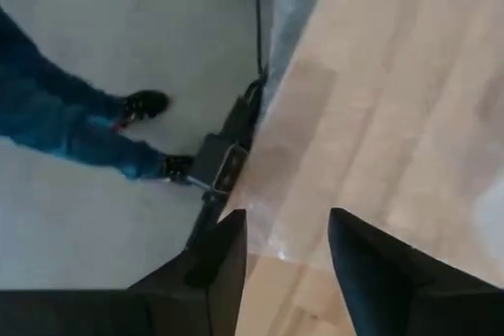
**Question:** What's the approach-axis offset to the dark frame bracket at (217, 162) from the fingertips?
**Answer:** Roughly 145 mm.

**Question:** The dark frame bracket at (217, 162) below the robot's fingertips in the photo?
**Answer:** No.

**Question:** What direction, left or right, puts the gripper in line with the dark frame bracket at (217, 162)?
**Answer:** Easy: left.

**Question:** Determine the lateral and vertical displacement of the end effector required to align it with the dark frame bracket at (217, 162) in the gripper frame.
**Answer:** It's 46 mm to the left and 27 mm down in the gripper's frame.

